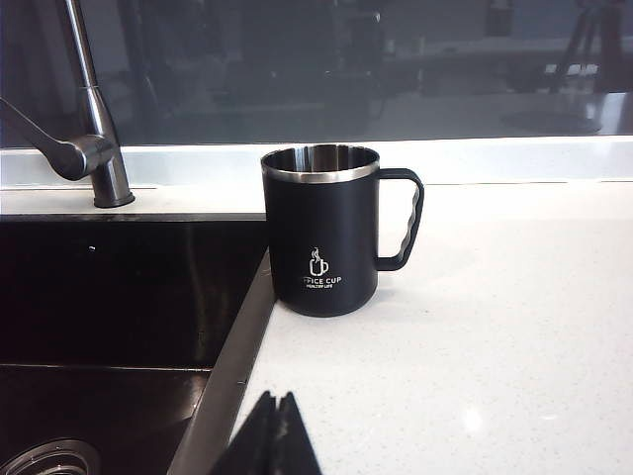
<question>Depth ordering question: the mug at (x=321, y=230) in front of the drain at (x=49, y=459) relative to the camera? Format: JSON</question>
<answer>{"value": true}</answer>
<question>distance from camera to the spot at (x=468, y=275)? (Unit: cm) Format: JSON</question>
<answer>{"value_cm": 37.7}</answer>
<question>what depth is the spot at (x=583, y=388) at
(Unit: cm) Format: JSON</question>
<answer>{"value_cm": 25.6}</answer>
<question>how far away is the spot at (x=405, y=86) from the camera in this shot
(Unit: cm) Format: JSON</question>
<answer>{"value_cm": 57.1}</answer>
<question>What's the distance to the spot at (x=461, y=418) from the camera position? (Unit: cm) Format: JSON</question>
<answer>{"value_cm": 23.9}</answer>
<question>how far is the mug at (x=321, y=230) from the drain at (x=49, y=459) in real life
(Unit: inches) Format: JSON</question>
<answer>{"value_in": 15.8}</answer>
